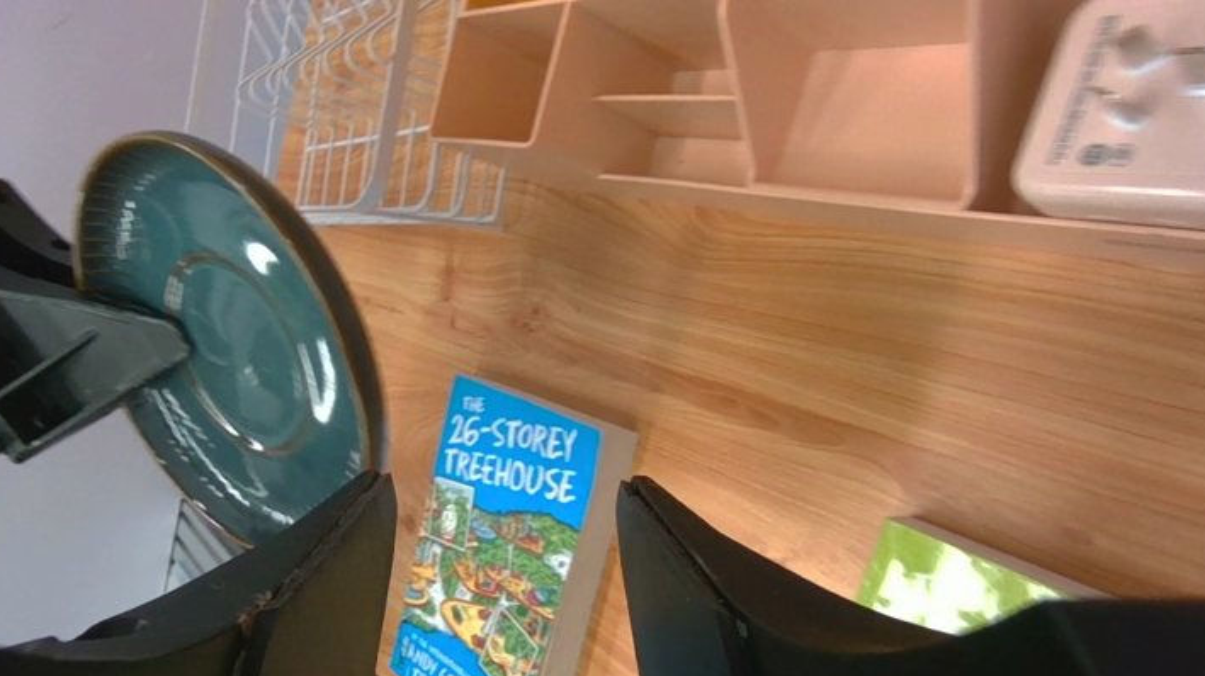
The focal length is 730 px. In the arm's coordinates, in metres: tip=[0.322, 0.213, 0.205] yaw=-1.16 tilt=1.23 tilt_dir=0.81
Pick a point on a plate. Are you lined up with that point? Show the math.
Plate: pixel (242, 340)
Spot straight below the gripper: (879, 506)
Offset right in the picture ≈ -0.106 m
Offset up in the picture ≈ 0.049 m
Picture right, in the arm's axes = (cos(yaw), sin(yaw)) = (cos(-1.16), sin(-1.16)) = (0.399, -0.917)
Picture up, in the arm's axes = (-sin(yaw), cos(yaw)) = (0.917, 0.399)
Move = offset right · picture right + offset up · picture up = -0.106 · (0.399, -0.917) + 0.049 · (0.917, 0.399) = (0.003, 0.117) m
Target = tip + move = (0.322, 0.213) + (0.003, 0.117) = (0.325, 0.330) m
Length of the move = √(0.003² + 0.117²) = 0.117 m
Lined up (within 0.02 m)? 0.117 ≥ 0.02, so no
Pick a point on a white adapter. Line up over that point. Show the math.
White adapter: pixel (1132, 111)
Spot straight below the gripper: (879, 506)
Offset right in the picture ≈ 0.094 m
Offset up in the picture ≈ 0.095 m
Picture right, in the arm's axes = (cos(yaw), sin(yaw)) = (cos(-1.16), sin(-1.16)) = (0.399, -0.917)
Picture up, in the arm's axes = (-sin(yaw), cos(yaw)) = (0.917, 0.399)
Move = offset right · picture right + offset up · picture up = 0.094 · (0.399, -0.917) + 0.095 · (0.917, 0.399) = (0.125, -0.048) m
Target = tip + move = (0.322, 0.213) + (0.125, -0.048) = (0.447, 0.165) m
Length of the move = √(0.125² + (-0.048)²) = 0.134 m
Lined up already (within 0.02 m)? 0.134 ≥ 0.02, so no
